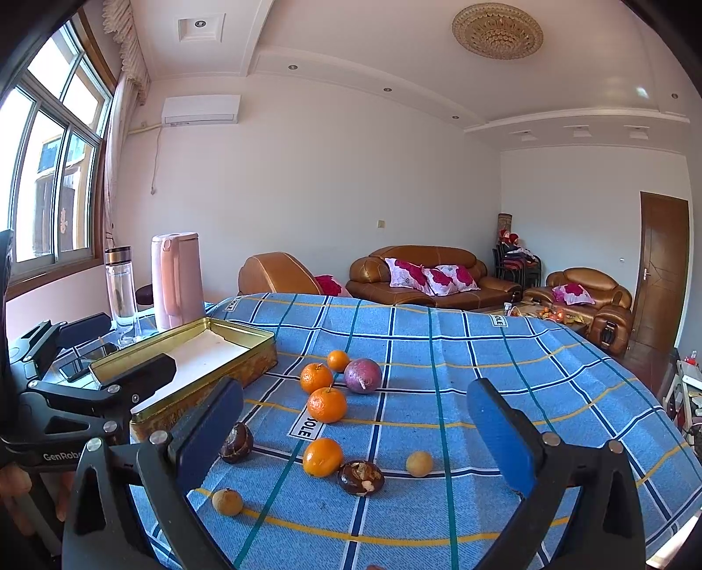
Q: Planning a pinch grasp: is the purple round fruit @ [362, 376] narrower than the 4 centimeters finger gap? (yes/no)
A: No.
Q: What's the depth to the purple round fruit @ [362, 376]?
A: 34.4 centimeters.
